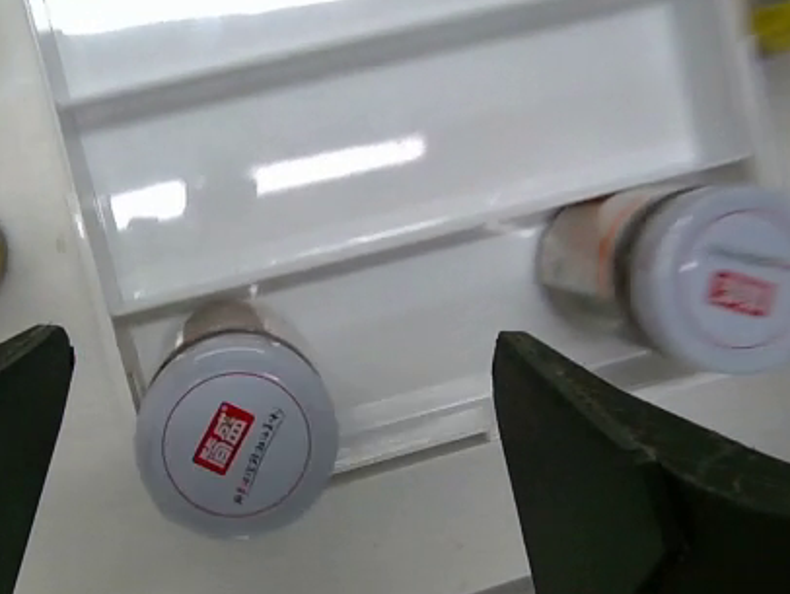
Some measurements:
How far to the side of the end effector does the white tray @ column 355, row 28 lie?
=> 2.5 cm to the right.
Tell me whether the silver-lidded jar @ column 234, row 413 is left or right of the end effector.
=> Left.
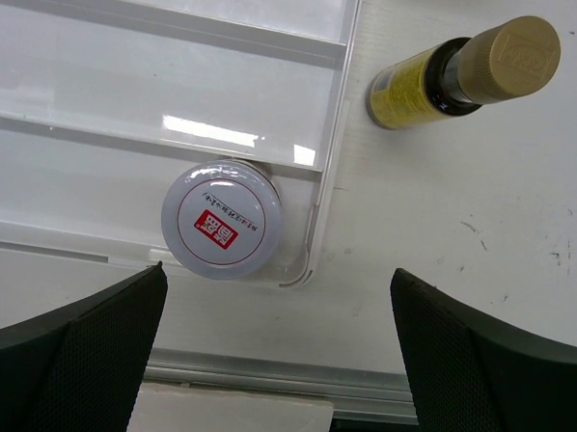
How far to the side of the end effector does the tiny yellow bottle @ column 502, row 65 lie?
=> 8.3 cm to the right.
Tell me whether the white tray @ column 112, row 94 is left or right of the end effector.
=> Left.
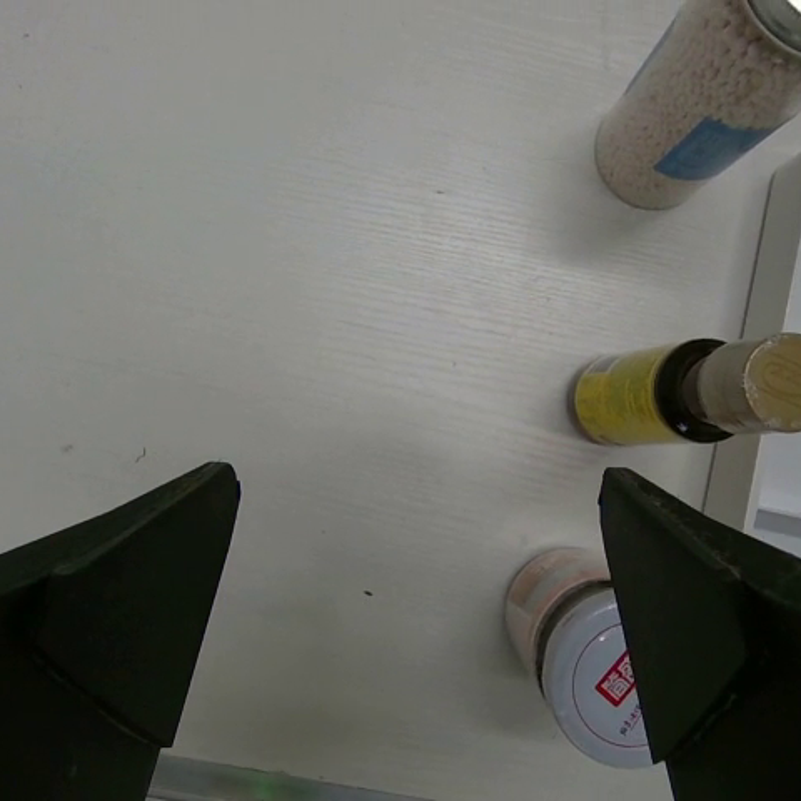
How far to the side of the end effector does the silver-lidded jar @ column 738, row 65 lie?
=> 10.2 cm to the right.
